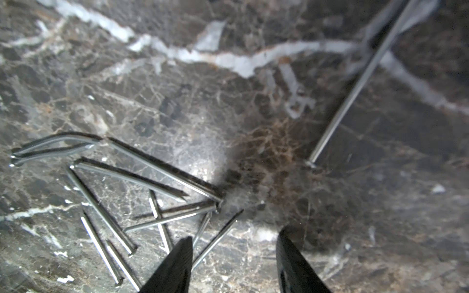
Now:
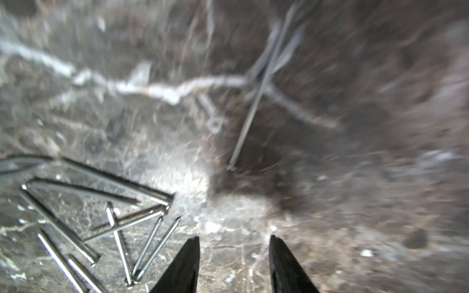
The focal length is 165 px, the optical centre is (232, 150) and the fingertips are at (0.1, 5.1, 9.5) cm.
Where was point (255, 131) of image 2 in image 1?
[351, 118]
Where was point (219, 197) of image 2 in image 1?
[283, 200]
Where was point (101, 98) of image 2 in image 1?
[158, 68]
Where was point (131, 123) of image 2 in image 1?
[189, 101]
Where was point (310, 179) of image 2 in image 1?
[419, 190]
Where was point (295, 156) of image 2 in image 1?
[404, 156]
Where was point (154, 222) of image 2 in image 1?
[198, 219]
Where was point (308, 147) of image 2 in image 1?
[428, 145]
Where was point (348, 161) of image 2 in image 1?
out of view
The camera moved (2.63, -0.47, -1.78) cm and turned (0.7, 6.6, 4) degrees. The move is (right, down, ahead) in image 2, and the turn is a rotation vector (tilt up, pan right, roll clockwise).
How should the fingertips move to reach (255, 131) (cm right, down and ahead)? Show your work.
Match in image 1: (351, 118)
Lens distortion: small
With the camera's turn undone = (351, 118) rotated by (-0.7, -6.6, -4) degrees = (322, 115)
Shift in x = 322 - 255 = 67 px
Pixels from centre = 322 - 232 = 90 px
Depth = (focal length * move right - pixels from centre * move ahead) / shift = (165 * 2.63 - 90 * (-1.78)) / 67 = (433.95 - (-160.2)) / 67 = 594.15 / 67 = 8.9 cm
Right of the camera = (x - centre x) * depth / focal length = (255 - 232) * 8.9 / 165 = 1.2 cm
Down from the camera = (y - centre y) * depth / focal length = (131 - 150) * 8.9 / 165 = -1.0 cm
From the fingertips = (right, down, depth) - fingertips = (1.2, -1.0, 8.9) - (0.1, 5.1, 9.5) = (1.1, -6.1, -0.6) cm
Is that point where the fingertips would close? no
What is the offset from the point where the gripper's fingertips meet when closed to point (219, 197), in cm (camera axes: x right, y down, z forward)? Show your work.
Match in image 1: (283, 200)
Lens distortion: small
With the camera's turn undone = (283, 200) rotated by (-0.7, -6.6, -4) degrees = (266, 198)
Shift in x = 266 - 219 = 47 px
Pixels from centre = 266 - 232 = 34 px
Depth = (focal length * move right - pixels from centre * move ahead) / shift = (165 * 2.63 - 34 * (-1.78)) / 47 = (433.95 - (-60.52)) / 47 = 494.47 / 47 = 10.5 cm
Right of the camera: about -0.8 cm
Down from the camera: about 2.8 cm
From the fingertips = (right, down, depth) - fingertips = (-0.8, 2.8, 10.5) - (0.1, 5.1, 9.5) = (-0.9, -2.3, 1.0) cm
Is that point where the fingertips would close? no
